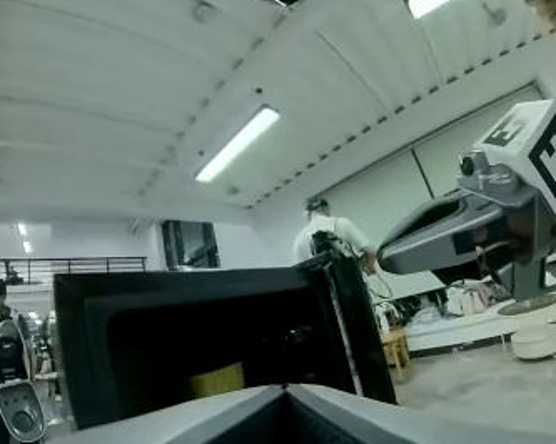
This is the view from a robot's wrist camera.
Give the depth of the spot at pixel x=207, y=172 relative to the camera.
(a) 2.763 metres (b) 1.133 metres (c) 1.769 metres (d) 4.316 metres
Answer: a
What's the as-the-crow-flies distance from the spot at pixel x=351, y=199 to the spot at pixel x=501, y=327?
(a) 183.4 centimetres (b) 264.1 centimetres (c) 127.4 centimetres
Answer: b
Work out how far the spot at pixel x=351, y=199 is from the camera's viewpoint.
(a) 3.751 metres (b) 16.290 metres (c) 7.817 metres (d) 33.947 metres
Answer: a
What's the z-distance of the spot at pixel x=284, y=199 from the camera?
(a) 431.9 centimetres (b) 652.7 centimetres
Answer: a
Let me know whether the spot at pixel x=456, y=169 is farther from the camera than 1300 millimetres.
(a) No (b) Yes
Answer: b
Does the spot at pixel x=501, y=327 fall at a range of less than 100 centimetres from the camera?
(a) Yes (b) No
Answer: b
